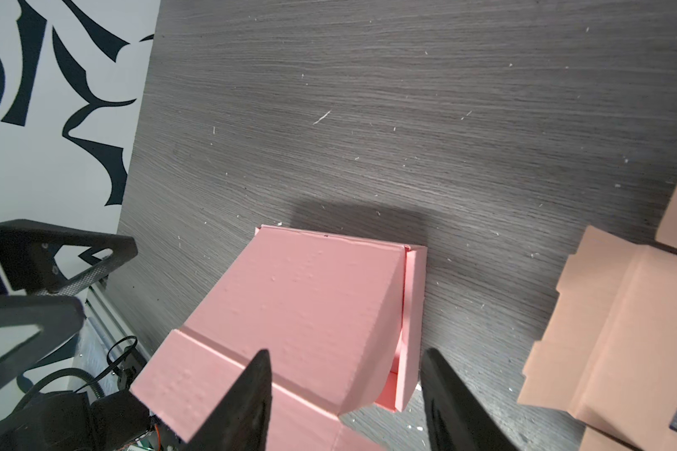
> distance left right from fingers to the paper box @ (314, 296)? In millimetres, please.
20 millimetres left to line up with the paper box @ (314, 296).
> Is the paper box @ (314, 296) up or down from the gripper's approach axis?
In gripper coordinates, the vertical direction toward the paper box @ (314, 296) is down.
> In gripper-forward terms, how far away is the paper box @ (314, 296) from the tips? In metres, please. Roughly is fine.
The paper box @ (314, 296): 0.08 metres.
